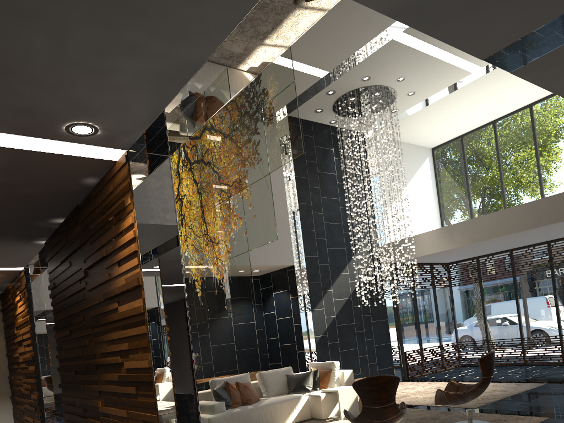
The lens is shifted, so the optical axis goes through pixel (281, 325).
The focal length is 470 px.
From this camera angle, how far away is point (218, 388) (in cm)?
701

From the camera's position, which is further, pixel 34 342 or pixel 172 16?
pixel 34 342

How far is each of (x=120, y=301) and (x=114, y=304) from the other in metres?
0.12

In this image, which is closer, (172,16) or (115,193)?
(172,16)

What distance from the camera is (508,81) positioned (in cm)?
956

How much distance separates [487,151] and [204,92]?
1097cm

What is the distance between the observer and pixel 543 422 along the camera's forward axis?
5.74m

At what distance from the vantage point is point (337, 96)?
9.31 meters

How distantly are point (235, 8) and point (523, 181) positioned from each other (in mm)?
10918

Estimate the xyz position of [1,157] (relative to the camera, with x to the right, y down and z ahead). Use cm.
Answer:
(-184, -110, 311)

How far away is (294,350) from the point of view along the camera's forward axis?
9874 millimetres

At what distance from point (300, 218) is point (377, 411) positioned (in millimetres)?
6038

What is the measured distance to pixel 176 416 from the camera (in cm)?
328

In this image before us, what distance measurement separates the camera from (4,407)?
8816 mm

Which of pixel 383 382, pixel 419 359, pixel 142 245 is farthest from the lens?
pixel 419 359

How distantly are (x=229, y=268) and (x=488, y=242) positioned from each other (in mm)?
7070

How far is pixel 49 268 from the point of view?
5377mm

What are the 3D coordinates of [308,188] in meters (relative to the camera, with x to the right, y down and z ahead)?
(0.55, -2.91, 10.04)

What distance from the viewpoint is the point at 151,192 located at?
3.32m

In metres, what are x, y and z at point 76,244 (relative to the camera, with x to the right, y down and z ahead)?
(-1.88, -0.74, 4.35)

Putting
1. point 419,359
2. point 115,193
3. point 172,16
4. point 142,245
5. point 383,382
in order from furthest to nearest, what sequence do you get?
point 419,359
point 383,382
point 115,193
point 142,245
point 172,16

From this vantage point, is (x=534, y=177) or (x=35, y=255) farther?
(x=534, y=177)

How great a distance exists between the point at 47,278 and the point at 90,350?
123 inches
